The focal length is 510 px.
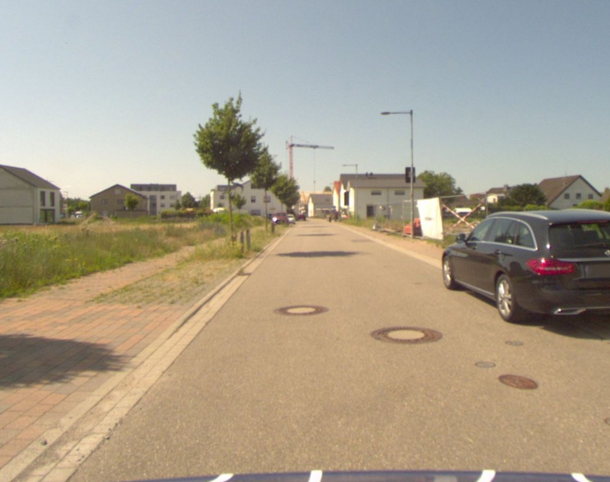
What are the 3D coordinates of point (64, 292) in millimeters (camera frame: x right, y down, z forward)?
(-4816, 1009, 10413)

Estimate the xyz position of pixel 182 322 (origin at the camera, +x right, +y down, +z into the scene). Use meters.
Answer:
(-1.88, 1.23, 7.97)

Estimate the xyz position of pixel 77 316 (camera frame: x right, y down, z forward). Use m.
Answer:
(-3.57, 1.17, 8.19)

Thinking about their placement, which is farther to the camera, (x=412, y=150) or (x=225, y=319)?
(x=412, y=150)

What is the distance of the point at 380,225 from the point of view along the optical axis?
4069 cm

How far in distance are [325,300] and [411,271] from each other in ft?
14.9

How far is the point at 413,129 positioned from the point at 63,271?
60.2 ft

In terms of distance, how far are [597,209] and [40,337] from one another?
64405mm

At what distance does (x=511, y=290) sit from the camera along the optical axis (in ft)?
21.1

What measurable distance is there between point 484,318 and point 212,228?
89.6 ft

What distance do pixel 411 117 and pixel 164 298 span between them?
1852cm

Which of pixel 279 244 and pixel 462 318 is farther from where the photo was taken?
pixel 279 244

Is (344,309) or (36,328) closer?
(36,328)

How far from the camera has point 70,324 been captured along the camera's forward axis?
767cm

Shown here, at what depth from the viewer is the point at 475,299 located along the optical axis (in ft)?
29.8

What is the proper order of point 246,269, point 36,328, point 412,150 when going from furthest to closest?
point 412,150 → point 246,269 → point 36,328

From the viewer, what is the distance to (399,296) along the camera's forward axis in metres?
9.61

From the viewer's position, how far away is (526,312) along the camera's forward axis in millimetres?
6125

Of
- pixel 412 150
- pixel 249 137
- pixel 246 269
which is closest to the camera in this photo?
pixel 246 269

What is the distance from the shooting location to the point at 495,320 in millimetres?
7417

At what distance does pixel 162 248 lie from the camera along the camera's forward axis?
18996 mm

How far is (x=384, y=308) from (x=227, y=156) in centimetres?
1176

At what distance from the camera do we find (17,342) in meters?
6.70
